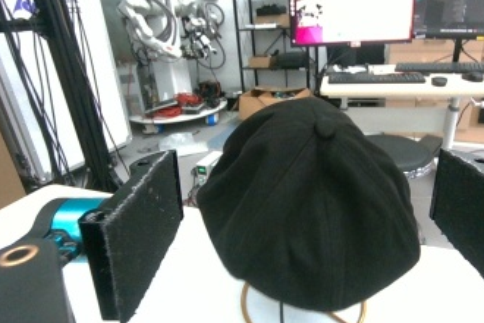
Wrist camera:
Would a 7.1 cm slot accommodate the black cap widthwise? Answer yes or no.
no

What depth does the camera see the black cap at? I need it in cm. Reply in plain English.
I'd estimate 25.9 cm.

